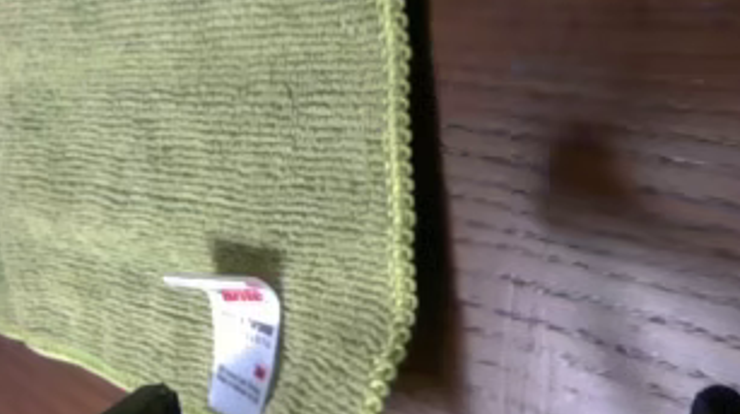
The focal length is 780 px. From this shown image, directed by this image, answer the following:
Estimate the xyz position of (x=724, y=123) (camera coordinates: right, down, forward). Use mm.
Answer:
(46, -11, 98)

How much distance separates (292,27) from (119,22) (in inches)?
2.11

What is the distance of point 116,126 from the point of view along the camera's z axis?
0.182m

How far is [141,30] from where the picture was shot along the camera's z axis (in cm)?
17.0

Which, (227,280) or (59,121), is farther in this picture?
(59,121)

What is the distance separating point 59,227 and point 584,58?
14.9 centimetres

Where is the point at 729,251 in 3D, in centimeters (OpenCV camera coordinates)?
(4.8, 0.6, 10.1)

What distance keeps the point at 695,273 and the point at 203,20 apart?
0.341ft

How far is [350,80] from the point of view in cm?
13.5

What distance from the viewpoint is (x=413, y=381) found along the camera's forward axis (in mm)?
145

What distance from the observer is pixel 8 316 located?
239mm

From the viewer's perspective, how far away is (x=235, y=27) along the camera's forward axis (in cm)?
15.1

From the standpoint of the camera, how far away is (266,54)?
147 mm

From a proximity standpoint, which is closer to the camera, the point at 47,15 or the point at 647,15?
the point at 647,15

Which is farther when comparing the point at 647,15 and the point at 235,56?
the point at 235,56

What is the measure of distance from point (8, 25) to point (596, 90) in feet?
0.519

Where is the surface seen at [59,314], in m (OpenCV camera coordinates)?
(-0.083, 0.028, 0.218)

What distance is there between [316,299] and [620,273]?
6.2 centimetres

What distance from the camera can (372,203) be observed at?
0.449ft

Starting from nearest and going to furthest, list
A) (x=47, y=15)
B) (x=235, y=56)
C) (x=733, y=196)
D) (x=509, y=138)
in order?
(x=733, y=196), (x=509, y=138), (x=235, y=56), (x=47, y=15)

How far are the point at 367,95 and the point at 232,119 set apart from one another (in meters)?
0.035

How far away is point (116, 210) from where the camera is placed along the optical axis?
18.6 cm

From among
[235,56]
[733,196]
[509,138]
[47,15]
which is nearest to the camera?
[733,196]
